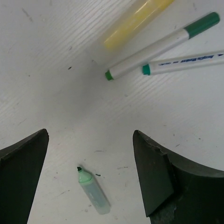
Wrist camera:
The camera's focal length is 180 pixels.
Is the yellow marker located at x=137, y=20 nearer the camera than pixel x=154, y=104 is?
yep
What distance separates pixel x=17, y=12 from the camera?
It's roughly 186 mm from the lens.
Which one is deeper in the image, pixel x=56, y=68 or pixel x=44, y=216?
That's pixel x=44, y=216.
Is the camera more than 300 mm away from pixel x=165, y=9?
nope
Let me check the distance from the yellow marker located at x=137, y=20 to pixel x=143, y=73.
Close to 56 mm.
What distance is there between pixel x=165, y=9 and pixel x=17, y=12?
roughly 153 mm
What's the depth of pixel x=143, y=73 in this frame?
Depth: 212 mm.
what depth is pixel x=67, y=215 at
About 323 mm from the camera.
